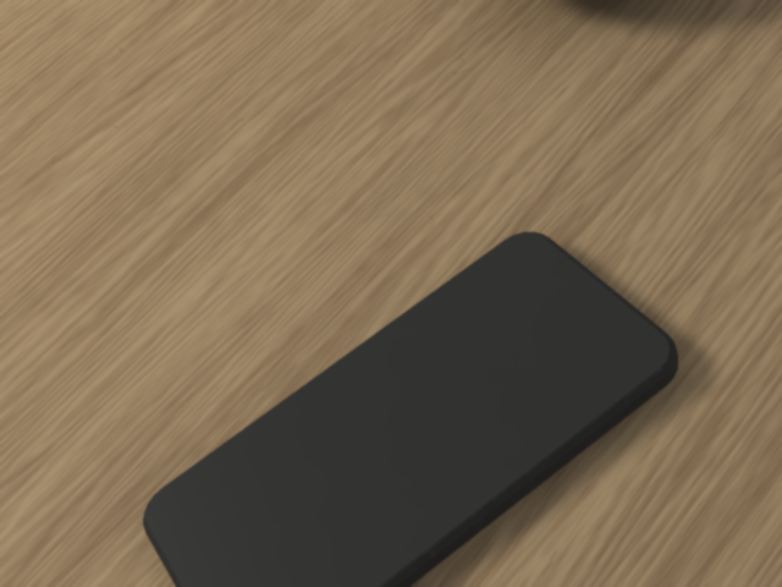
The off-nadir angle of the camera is 42 degrees.
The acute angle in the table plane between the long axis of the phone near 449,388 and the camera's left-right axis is 34 degrees.
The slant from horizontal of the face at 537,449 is 0 degrees.
